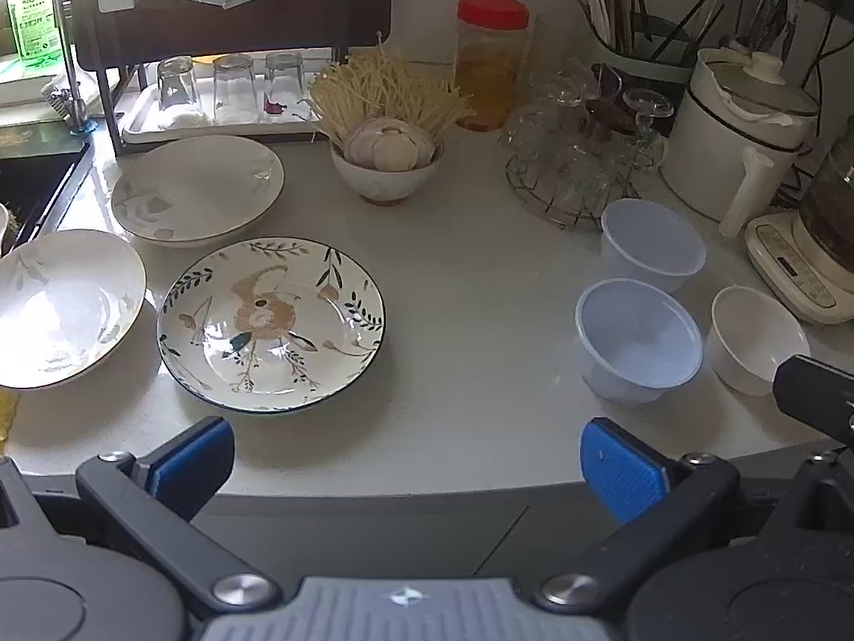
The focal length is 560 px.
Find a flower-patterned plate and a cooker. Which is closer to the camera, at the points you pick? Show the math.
Flower-patterned plate: pixel (270, 326), depth ≈ 45.8 cm
Cooker: pixel (739, 139), depth ≈ 56.0 cm
Depths: 45.8 < 56.0
Closer to the camera: flower-patterned plate
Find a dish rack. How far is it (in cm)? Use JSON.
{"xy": [231, 12], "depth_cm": 58.3}
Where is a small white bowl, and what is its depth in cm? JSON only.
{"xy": [758, 338], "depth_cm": 49.6}
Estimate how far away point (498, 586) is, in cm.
6.1
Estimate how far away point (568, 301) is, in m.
0.52
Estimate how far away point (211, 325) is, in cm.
45.1
